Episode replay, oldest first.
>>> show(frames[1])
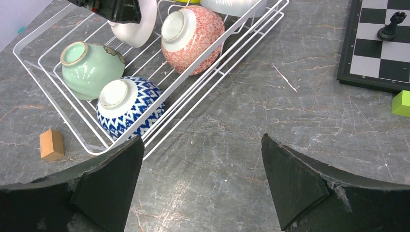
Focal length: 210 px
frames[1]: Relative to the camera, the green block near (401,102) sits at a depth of 11 inches.
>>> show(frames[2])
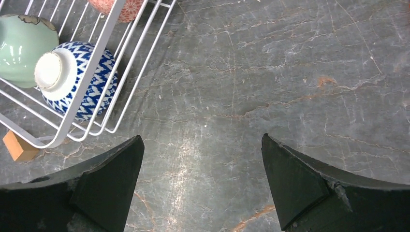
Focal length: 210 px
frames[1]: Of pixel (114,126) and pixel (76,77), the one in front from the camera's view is pixel (114,126).
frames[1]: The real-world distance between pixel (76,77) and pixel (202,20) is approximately 9 inches.
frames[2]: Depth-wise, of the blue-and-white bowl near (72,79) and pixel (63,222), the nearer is pixel (63,222).
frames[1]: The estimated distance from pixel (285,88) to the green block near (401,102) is 6 inches.
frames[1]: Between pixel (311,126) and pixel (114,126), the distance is 11 inches.
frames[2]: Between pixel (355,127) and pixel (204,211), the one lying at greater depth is pixel (204,211).
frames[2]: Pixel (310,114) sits 10 inches from the camera.
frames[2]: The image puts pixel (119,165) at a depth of 4 inches.
